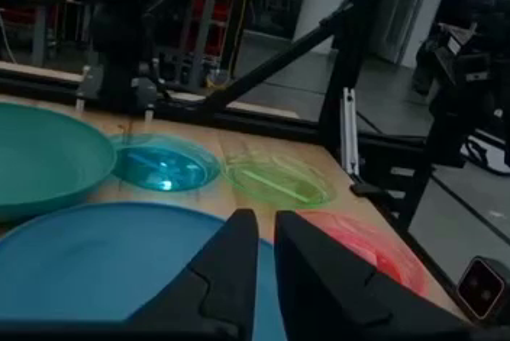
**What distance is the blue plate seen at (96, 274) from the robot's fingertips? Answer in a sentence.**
It measures 11.7 inches.

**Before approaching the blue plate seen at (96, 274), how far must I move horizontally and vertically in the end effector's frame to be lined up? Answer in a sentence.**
The gripper should go 4.6 inches left and 6.4 inches down.

